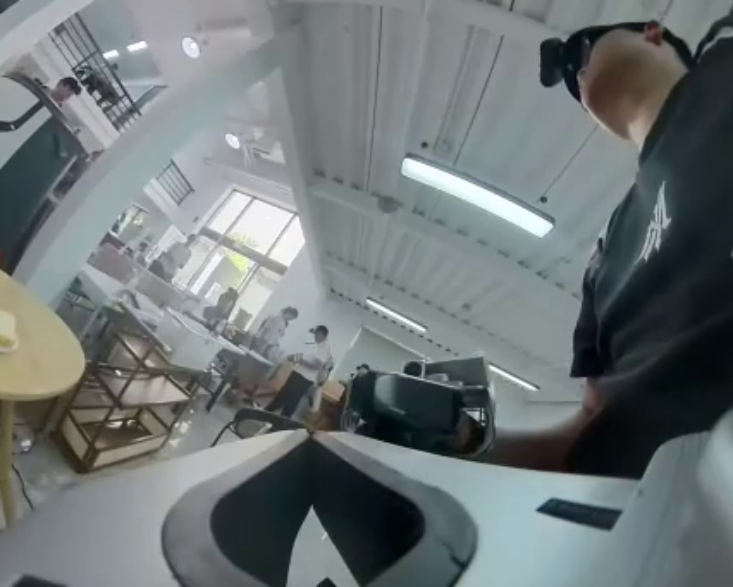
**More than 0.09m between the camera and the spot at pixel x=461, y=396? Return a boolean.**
True

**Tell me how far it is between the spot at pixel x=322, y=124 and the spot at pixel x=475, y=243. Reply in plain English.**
Somewhere around 1.85m.

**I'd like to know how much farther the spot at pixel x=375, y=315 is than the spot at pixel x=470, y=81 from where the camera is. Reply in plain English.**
It's 3.26m farther away.

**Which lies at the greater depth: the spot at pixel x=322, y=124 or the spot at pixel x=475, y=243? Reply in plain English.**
The spot at pixel x=475, y=243 is further away.

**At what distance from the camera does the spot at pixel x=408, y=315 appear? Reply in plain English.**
It's roughly 4.26m from the lens.

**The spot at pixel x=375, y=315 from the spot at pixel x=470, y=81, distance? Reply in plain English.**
It comes to 3.70m.

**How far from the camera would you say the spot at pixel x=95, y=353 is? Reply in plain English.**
Roughly 0.74m.

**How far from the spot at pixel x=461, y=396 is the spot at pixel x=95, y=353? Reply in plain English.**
Straight line: 1.37m.

